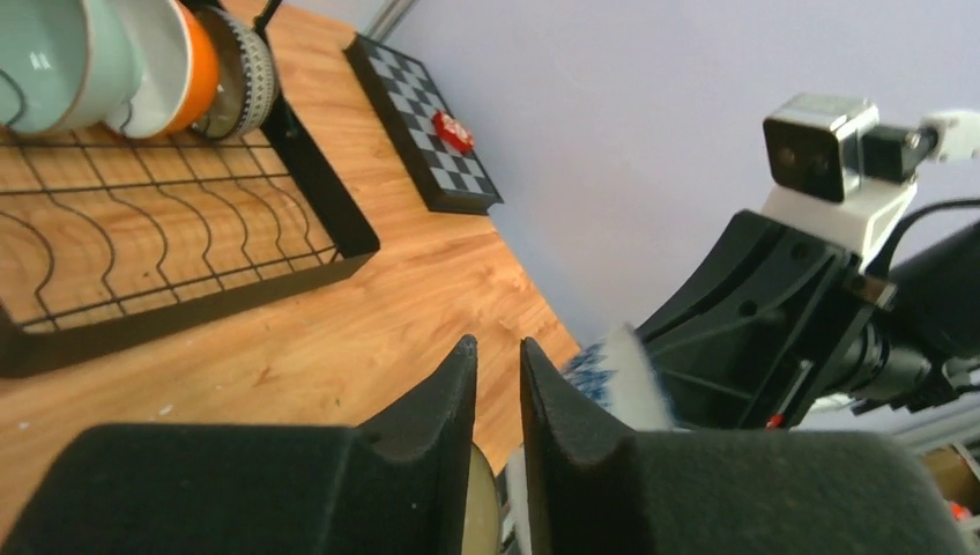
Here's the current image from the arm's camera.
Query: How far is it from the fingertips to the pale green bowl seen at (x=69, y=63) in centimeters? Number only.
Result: 35.7
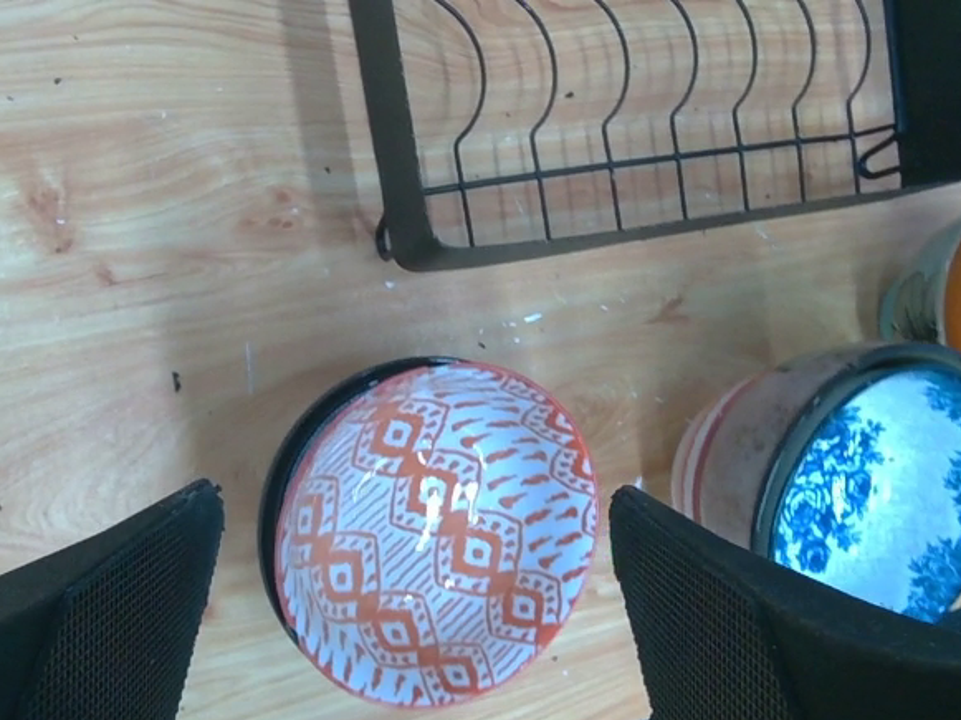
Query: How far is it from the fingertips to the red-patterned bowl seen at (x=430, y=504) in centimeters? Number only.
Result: 13.5
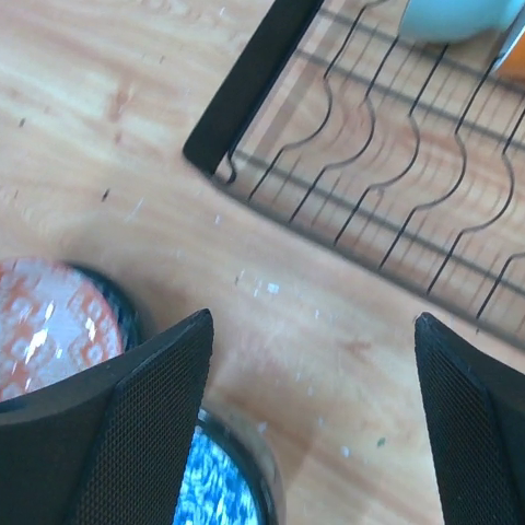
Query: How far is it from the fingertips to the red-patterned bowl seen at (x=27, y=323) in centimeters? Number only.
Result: 22.2
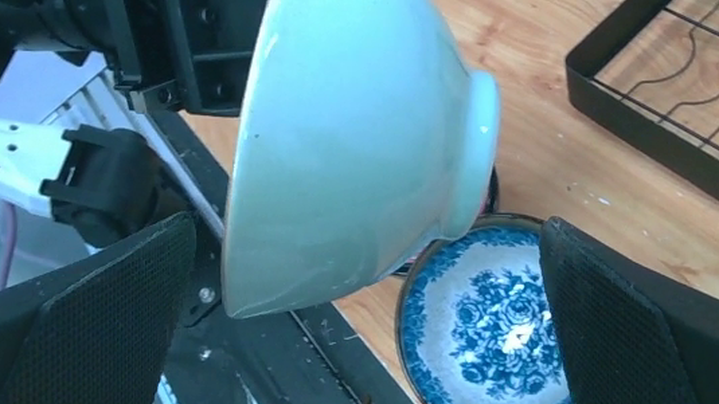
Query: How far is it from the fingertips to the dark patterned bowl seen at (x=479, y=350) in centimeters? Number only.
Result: 25.7
